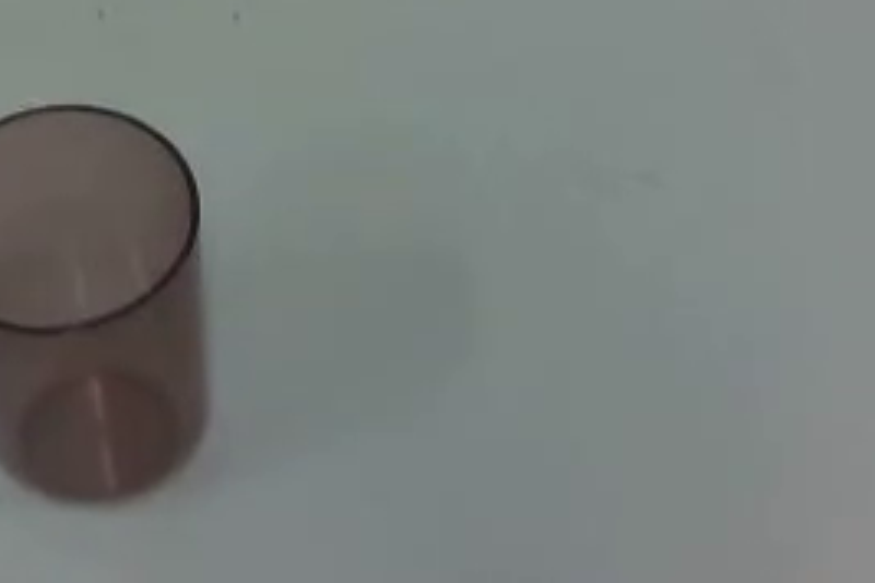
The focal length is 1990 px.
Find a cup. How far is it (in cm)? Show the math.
Pixel: (60, 217)
Endpoints: (52, 106), (68, 498)
Size in pixels = √((68 − 52)² + (498 − 106)²) = 392 px
Real size ≈ 10.8 cm
Distance = focal length × real size ÷ size in pixels = 1990 × 10.8 ÷ 392 = 54.8 cm
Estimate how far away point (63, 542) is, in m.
0.536
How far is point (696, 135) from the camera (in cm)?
60.9
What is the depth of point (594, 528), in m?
0.525
